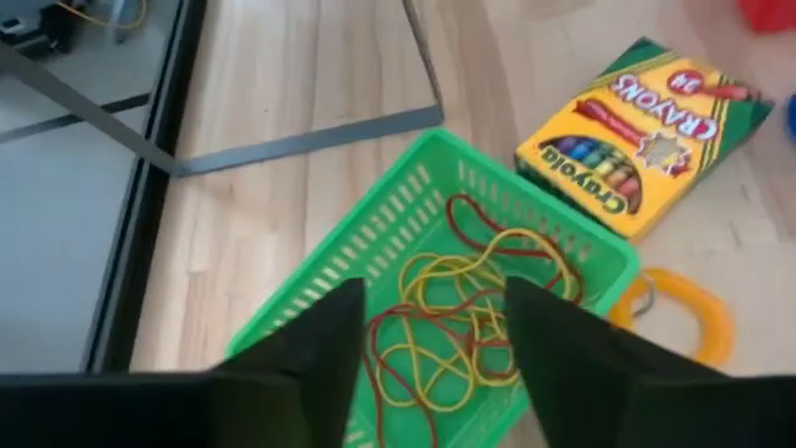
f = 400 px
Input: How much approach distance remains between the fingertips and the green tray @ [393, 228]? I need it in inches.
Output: Around 4.3 inches to go.
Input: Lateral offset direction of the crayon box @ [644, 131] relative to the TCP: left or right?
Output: Hmm, right.
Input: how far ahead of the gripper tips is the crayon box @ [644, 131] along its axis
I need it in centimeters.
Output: Roughly 10.6 centimeters.
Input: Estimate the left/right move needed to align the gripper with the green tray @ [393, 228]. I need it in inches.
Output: That's 0.6 inches to the left.
